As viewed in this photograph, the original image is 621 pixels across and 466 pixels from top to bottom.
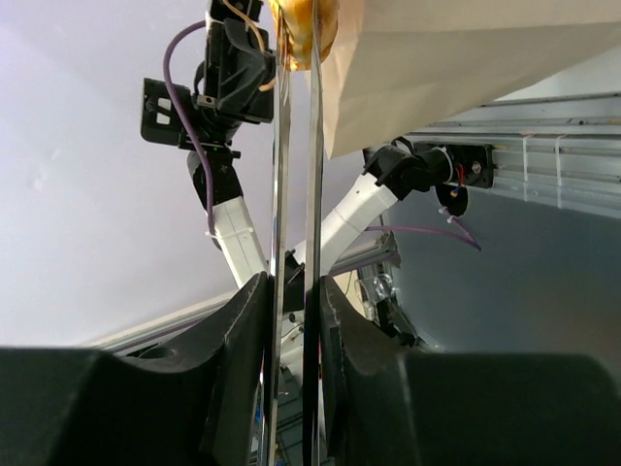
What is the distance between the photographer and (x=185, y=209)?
33.32 inches

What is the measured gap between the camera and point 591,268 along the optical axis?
481 mm

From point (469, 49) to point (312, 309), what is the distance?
10.29 inches

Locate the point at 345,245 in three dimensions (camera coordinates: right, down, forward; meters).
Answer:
(0.060, 0.011, 0.653)

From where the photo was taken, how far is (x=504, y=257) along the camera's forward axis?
2.060 feet

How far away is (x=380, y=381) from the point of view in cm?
4.5

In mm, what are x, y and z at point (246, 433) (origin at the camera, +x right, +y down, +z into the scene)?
(-17, 51, 99)

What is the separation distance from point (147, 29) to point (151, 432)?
2.862ft

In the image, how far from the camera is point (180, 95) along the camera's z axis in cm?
43.9

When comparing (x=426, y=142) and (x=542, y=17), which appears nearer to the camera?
(x=542, y=17)

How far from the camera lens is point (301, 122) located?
882 millimetres

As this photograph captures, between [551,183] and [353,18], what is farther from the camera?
[551,183]

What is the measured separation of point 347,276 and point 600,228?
741 millimetres

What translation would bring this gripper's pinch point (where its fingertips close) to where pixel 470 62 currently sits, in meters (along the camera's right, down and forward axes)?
(0.134, -0.158, 0.153)

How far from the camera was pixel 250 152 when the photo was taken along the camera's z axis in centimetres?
85.9

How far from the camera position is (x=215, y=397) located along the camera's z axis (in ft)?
0.219

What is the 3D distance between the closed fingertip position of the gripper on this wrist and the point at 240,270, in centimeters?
44.5

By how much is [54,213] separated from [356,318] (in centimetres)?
84.8

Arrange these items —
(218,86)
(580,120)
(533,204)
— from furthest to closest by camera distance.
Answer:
(533,204)
(580,120)
(218,86)

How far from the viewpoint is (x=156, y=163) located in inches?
31.60

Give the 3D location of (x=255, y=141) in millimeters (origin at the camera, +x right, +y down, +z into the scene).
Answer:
(-125, -220, 858)

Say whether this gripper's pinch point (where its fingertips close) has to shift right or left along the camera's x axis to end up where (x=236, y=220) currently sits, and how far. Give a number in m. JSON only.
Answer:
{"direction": "left", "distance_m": 0.100}

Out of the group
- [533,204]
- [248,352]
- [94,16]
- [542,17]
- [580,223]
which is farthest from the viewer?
[94,16]

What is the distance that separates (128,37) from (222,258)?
0.494 meters

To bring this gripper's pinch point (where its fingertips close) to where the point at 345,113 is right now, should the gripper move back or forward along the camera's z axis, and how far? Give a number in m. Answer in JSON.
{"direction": "forward", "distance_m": 0.161}

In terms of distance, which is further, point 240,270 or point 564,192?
point 240,270

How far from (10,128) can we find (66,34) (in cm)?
20.4
